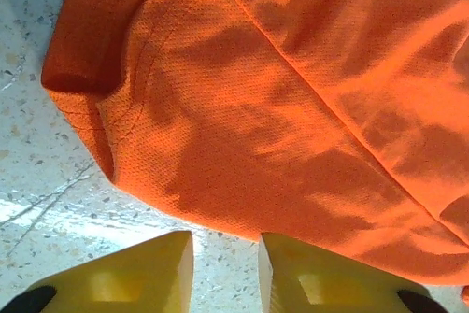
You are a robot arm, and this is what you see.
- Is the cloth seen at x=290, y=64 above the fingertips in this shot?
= yes
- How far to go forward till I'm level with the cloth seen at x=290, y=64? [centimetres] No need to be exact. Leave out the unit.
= 10
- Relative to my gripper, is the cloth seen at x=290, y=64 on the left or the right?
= right
